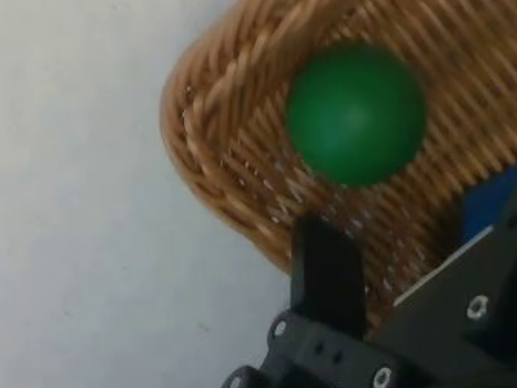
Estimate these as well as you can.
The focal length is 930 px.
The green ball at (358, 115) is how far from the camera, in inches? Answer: 10.9 inches
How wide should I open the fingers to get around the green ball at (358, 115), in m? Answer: 0.043 metres
